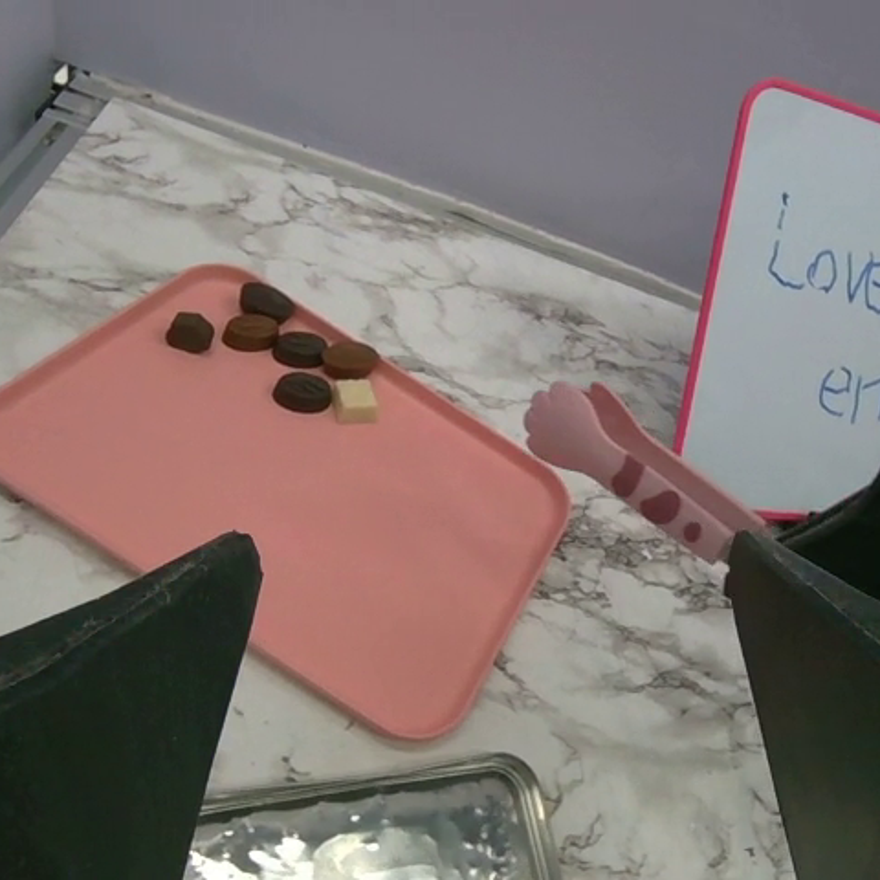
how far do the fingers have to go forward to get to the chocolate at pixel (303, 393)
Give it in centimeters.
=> The chocolate at pixel (303, 393): 27.2 cm.
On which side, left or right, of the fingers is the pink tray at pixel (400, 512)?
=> The pink tray at pixel (400, 512)? left.
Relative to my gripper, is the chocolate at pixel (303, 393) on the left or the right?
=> Left, I think.
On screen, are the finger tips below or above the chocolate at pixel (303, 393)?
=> The finger tips appear below the chocolate at pixel (303, 393) in the photo.
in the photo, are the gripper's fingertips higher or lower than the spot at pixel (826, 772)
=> The gripper's fingertips are higher in the photo.
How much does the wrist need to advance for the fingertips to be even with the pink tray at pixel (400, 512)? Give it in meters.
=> Approx. 0.207 m.
